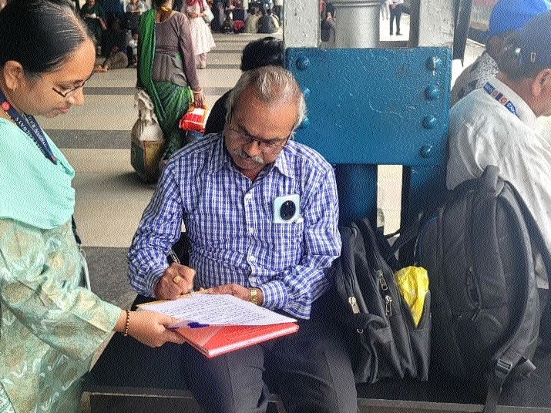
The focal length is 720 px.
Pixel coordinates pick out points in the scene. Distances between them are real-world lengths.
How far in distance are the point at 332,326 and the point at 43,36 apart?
1.08 m

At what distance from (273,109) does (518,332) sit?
2.66ft

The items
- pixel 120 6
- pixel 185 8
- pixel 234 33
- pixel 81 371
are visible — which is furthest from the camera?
pixel 234 33

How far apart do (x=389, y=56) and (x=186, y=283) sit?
0.84 metres

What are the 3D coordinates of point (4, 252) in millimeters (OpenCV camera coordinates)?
(-510, 86, 1334)

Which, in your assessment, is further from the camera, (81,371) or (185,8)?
(185,8)

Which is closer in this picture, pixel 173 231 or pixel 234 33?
pixel 173 231

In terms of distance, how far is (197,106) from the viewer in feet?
16.4

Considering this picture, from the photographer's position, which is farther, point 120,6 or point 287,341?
point 120,6

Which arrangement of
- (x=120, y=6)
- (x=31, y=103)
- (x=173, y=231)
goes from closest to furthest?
(x=31, y=103)
(x=173, y=231)
(x=120, y=6)

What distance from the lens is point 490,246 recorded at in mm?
1797

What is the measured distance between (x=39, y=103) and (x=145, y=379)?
83cm

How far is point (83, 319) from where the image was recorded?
145 cm

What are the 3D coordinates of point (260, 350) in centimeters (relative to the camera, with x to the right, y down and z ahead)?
(-4, 38, 190)

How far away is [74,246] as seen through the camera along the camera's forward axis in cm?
162

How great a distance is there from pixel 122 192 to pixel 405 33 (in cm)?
1826

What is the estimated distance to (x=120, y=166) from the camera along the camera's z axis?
17.9ft

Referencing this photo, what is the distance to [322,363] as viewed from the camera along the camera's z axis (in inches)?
72.0

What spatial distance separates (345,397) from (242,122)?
0.74 meters

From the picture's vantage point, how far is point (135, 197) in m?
4.64

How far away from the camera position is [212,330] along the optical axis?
64.2 inches

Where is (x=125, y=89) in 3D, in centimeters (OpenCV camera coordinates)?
(-209, -162, 996)

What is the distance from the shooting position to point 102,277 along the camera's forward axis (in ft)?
10.9
